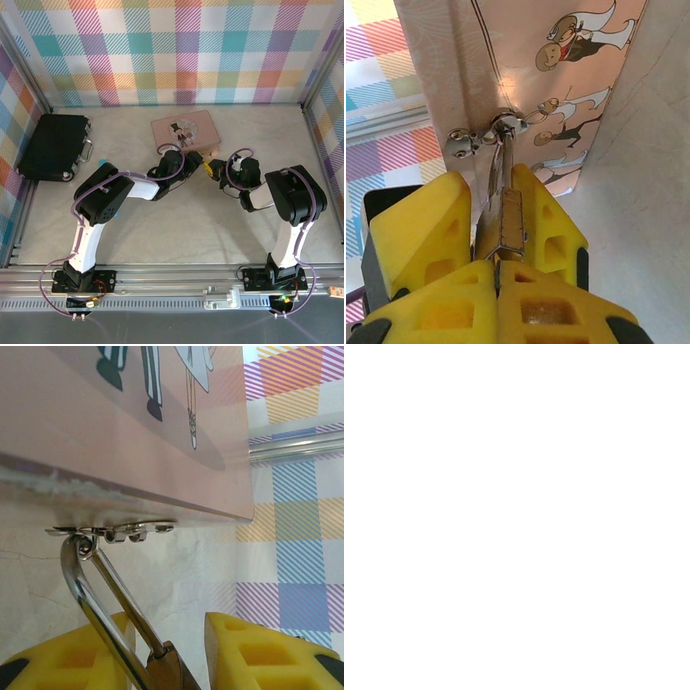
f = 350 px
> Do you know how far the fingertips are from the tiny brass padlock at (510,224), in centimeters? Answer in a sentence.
It's 1.8 centimetres.
